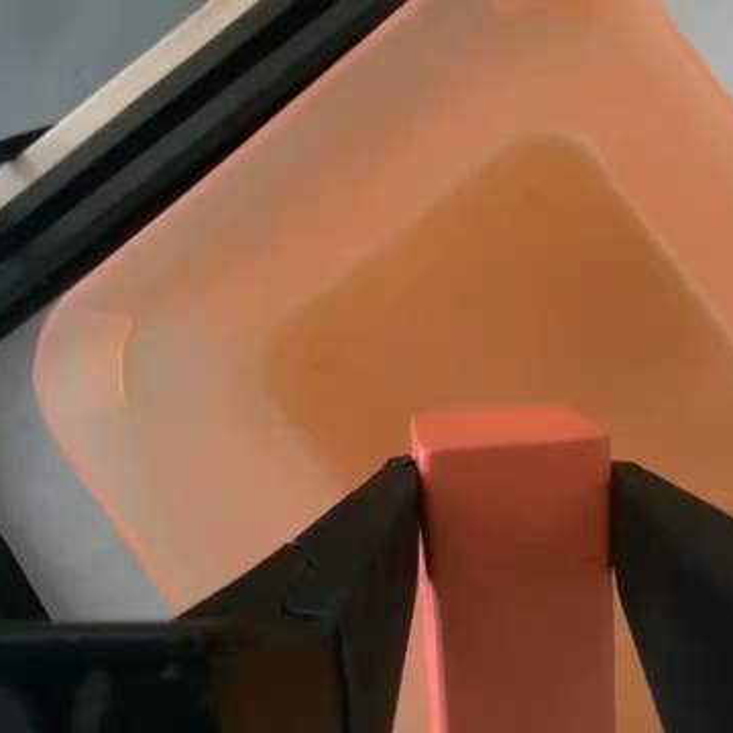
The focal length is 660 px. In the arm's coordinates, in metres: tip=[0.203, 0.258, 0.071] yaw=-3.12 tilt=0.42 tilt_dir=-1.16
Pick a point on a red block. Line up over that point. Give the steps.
Red block: at (510, 516)
Spot straight below the gripper: (516, 487)
Gap right in the picture ≈ 0.000 m
Gap up in the picture ≈ -0.002 m
Picture right, in the arm's axes = (cos(yaw), sin(yaw)) = (cos(-3.12), sin(-3.12)) = (-1.000, -0.022)
Picture up, in the arm's axes = (-sin(yaw), cos(yaw)) = (0.022, -1.000)
Move = gap right × picture right + gap up × picture up = 0.000 × (-1.000, -0.022) + (-0.002) × (0.022, -1.000) = (0.000, 0.002) m
Target = tip + move = (0.203, 0.258) + (0.000, 0.002) = (0.203, 0.260) m
Length of the move = √(0.000² + 0.002²) = 0.002 m
Lined up already (within 0.02 m)? 0.002 < 0.02, so yes
